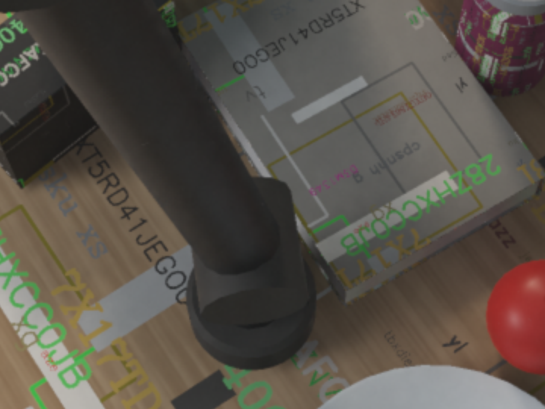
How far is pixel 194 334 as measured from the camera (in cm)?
87.8

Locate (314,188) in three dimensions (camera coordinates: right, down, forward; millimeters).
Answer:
(26, -10, 888)

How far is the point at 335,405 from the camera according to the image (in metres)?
0.846

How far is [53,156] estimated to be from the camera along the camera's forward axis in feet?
3.031

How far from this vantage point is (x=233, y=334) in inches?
33.45

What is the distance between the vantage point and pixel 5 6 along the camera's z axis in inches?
18.37

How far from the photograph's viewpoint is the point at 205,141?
625 mm

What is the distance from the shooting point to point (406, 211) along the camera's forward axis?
88.1 cm

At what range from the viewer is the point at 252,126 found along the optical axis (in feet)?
2.969

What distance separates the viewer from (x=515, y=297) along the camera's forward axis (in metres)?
0.832
